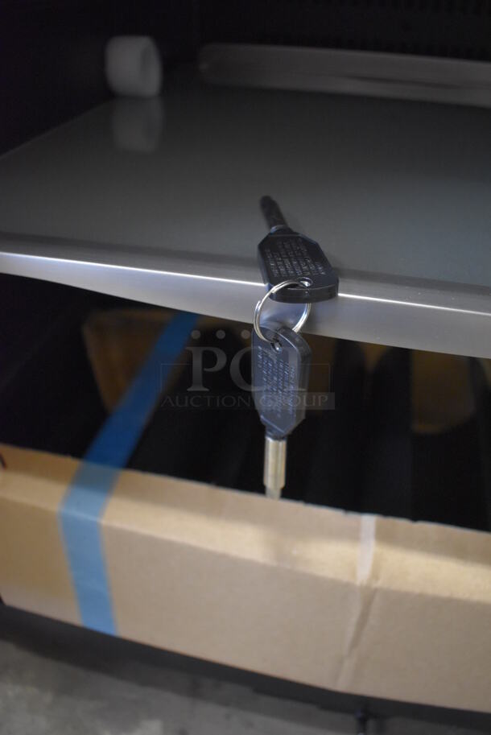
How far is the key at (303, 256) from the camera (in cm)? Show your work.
Endpoints: (261, 196), (314, 303)
Physical size ≈ 4.6 cm
Size in the image = sqrt((314 - 261)^2 + (303 - 196)^2) = 119 px
Focal length ≈ 550 px
Depth = focal length * physical size / size in the image = 550 * 4.6 / 119 = 21.3 cm
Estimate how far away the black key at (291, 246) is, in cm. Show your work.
Endpoints: (262, 196), (313, 303)
Physical size ≈ 4.6 cm
Size in the image = sqrt((313 - 262)^2 + (303 - 196)^2) = 119 px
Depth = focal length * physical size / size in the image = 550 * 4.6 / 119 = 21.3 cm
